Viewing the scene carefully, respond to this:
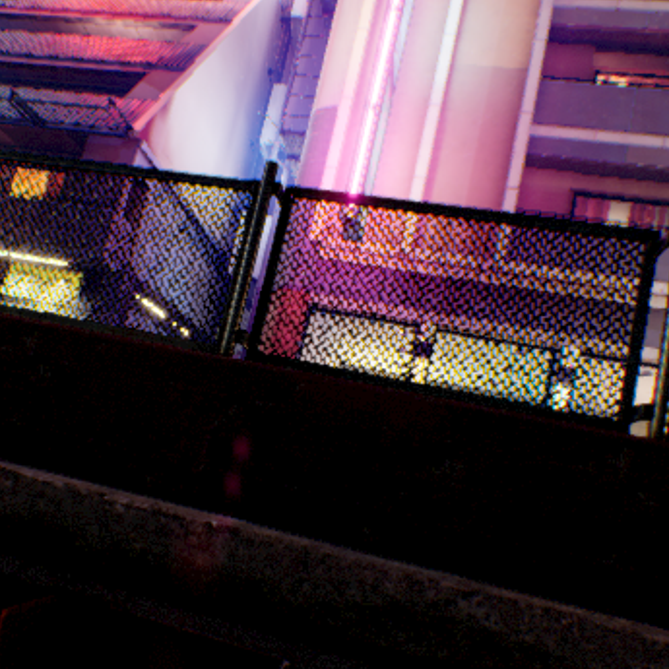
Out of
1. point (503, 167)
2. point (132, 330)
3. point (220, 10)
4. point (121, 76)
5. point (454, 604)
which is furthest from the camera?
point (220, 10)

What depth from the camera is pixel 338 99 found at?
50.4 feet

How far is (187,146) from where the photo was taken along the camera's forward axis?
17.5 meters

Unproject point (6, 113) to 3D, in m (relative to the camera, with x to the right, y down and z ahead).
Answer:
(-8.46, -5.60, 15.56)

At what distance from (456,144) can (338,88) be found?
125 inches

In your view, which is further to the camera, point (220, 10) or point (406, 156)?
point (220, 10)

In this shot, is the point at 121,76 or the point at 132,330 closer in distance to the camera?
the point at 132,330

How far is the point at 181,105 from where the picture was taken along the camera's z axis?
54.8 feet

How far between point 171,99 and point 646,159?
1111cm

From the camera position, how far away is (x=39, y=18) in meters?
21.1

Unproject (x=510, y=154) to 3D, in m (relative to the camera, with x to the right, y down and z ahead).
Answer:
(3.72, -3.84, 14.43)

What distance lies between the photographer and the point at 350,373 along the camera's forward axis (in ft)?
12.1

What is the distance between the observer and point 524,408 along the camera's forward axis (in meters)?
3.56

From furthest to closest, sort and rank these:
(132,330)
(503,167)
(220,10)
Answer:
1. (220,10)
2. (503,167)
3. (132,330)

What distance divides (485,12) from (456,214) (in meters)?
13.7

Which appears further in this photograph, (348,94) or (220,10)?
(220,10)

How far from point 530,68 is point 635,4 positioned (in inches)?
104

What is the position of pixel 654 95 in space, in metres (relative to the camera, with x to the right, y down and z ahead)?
(6.62, -4.93, 14.44)

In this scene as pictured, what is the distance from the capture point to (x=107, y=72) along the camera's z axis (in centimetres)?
1772

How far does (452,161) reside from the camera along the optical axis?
48.2 feet

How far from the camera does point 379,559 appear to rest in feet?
8.62

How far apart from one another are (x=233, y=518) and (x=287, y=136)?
15410mm

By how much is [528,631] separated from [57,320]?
327 centimetres
